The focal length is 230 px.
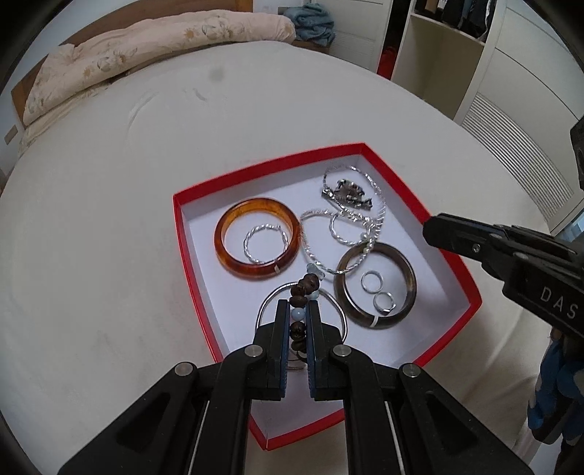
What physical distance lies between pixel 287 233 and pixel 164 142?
0.853 ft

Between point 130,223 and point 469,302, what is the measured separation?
35.7 centimetres

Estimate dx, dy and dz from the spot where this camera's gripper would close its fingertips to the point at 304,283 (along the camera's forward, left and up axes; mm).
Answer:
(4, -5, 13)

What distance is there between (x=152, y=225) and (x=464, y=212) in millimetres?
387

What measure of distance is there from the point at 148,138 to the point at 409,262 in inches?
16.57

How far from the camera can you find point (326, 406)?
134 millimetres

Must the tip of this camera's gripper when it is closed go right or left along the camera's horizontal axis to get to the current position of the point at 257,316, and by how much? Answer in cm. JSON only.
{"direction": "left", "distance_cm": 3.0}

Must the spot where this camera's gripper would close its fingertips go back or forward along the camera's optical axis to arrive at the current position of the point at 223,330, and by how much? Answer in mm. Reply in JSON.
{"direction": "forward", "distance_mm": 28}

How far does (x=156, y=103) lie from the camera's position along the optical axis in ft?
1.21

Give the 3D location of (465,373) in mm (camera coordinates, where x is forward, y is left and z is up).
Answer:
(144, -161, -120)

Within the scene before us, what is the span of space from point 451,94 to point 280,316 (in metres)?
1.88

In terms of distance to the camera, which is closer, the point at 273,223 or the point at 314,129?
the point at 273,223

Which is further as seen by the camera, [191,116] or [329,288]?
[191,116]

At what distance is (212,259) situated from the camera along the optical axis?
0.608ft

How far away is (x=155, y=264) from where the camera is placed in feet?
0.60

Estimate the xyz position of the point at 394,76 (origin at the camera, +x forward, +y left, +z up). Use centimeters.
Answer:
(103.8, -63.1, 111.1)

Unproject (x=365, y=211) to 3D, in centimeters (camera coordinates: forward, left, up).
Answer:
(22.2, -7.0, 3.8)

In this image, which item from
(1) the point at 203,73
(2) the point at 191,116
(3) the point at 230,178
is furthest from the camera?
(1) the point at 203,73

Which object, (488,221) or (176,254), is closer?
(176,254)

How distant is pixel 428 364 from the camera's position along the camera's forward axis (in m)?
0.15

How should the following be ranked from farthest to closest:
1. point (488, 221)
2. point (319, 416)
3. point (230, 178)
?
point (488, 221), point (230, 178), point (319, 416)

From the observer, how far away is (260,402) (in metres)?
0.13

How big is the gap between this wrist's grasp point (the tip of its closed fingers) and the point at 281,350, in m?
0.05

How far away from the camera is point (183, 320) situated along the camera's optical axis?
6.30 inches

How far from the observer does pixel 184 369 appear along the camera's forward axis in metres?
0.06

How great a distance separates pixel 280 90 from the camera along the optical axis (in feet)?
1.25

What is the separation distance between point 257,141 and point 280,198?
0.12m
